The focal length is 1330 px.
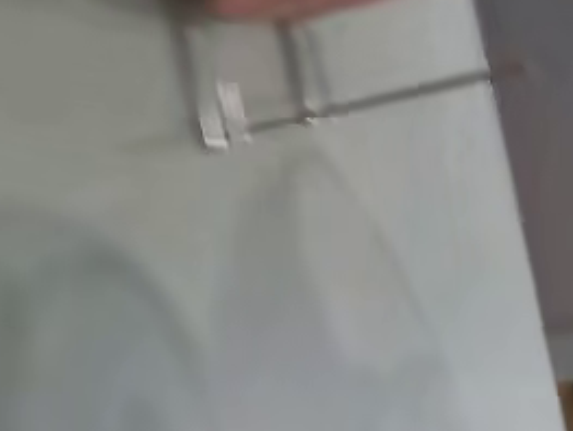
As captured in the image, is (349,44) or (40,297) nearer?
(40,297)

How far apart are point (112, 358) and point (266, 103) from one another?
139 millimetres

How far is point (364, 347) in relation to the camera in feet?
1.686

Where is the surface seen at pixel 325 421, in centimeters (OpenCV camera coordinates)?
(1.4, 7.3, 46.9)

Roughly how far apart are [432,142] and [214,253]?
24.1 cm

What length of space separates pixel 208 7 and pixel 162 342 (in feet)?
0.364

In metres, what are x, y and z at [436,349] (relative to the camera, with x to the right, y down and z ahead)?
(0.066, 0.059, 0.592)

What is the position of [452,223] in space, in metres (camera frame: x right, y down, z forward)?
(0.079, 0.004, 0.638)

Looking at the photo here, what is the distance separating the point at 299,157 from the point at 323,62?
5.1 cm

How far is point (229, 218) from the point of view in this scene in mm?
420

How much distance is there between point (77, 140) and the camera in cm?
34.5

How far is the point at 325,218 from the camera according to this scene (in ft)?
1.615

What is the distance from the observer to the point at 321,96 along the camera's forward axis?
1.655 ft

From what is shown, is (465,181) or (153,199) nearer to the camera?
(153,199)

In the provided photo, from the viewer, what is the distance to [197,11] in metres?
0.417

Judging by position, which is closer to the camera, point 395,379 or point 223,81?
point 223,81

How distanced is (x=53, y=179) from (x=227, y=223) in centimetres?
9.5

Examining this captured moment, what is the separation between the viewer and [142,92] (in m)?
0.380

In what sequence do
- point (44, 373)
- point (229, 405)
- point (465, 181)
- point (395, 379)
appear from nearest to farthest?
point (44, 373) → point (229, 405) → point (395, 379) → point (465, 181)

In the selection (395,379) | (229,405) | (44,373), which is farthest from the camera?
(395,379)

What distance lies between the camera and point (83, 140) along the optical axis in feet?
1.144

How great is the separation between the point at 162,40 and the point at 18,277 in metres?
0.107

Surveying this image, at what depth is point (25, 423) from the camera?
12.19 inches
